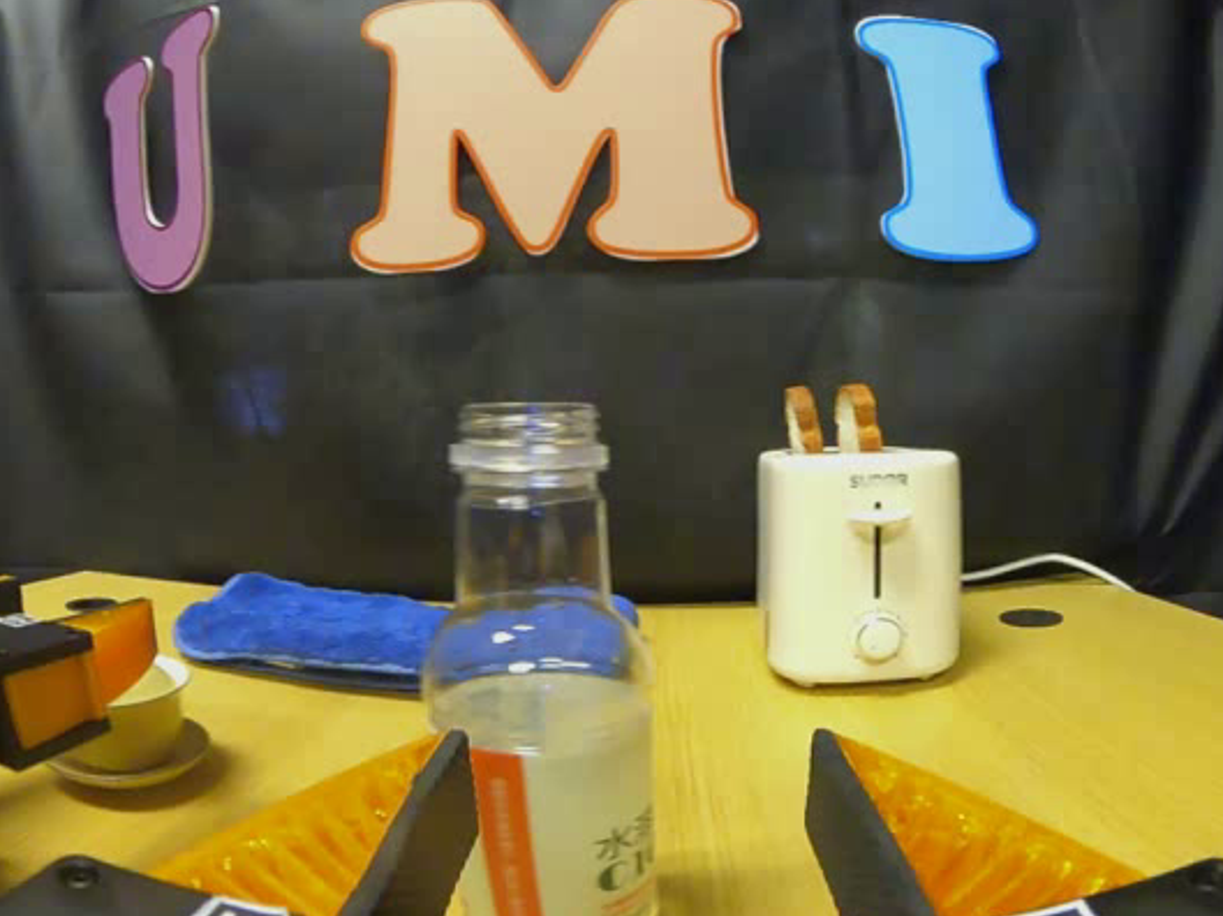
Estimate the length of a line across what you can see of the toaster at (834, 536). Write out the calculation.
Actual span ≈ 13.1 cm
Opposite edges: (759, 536), (962, 536)
Apparent span = 962 - 759 = 203 px
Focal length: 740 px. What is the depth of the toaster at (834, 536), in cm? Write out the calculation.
Distance = focal length * actual span / apparent span = 740 * 13.1 / 203 = 47.8 cm
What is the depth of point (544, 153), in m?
0.63
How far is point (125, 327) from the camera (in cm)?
64.8
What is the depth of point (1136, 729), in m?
0.32
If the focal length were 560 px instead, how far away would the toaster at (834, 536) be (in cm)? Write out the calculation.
Distance = focal length * actual span / apparent span = 560 * 13.1 / 203 = 36.1 cm
